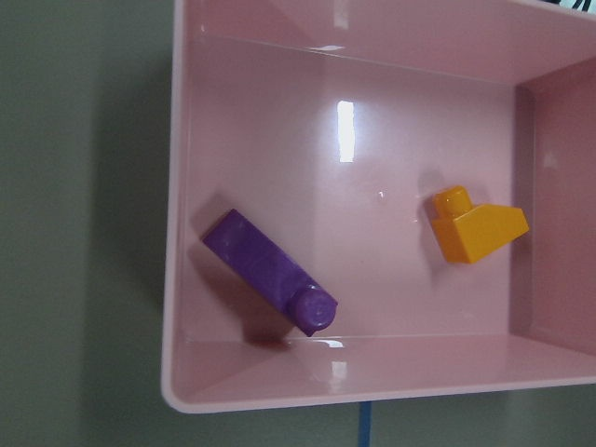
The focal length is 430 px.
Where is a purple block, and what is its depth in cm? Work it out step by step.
Pixel: (237, 241)
Edges: (218, 224), (329, 324)
Size in pixels = sqrt((329 - 218)^2 + (324 - 224)^2) = 149 px
Actual size: about 9.8 cm
Depth = focal length * actual size / size in pixels = 430 * 9.8 / 149 = 28.3 cm
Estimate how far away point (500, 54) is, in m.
0.330
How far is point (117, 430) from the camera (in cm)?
29.2
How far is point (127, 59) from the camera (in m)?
0.297
